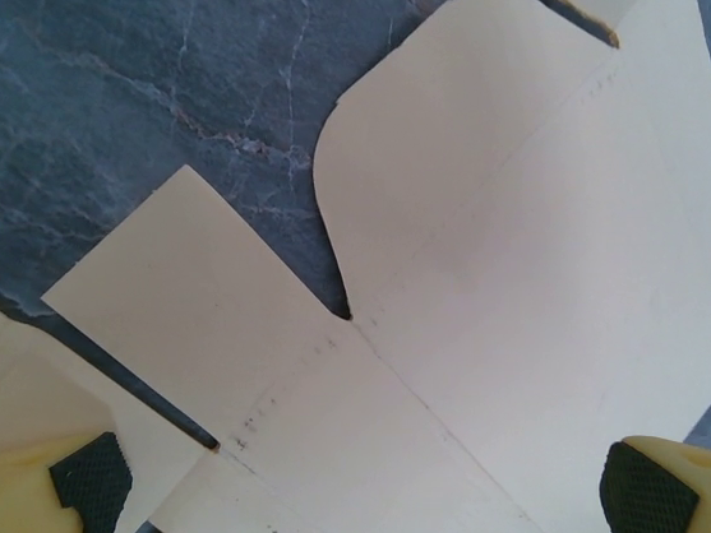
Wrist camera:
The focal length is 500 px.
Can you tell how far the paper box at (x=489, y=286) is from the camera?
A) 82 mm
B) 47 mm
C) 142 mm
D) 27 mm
C)
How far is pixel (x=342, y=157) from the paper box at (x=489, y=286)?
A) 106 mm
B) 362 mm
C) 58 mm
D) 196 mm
C)
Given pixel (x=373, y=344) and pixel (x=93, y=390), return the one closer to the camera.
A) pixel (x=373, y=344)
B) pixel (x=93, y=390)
B)
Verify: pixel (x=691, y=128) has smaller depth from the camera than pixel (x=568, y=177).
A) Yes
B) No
B)
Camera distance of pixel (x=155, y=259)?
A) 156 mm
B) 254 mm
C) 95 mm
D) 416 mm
C)
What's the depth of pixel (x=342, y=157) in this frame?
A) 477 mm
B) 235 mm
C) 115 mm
C)
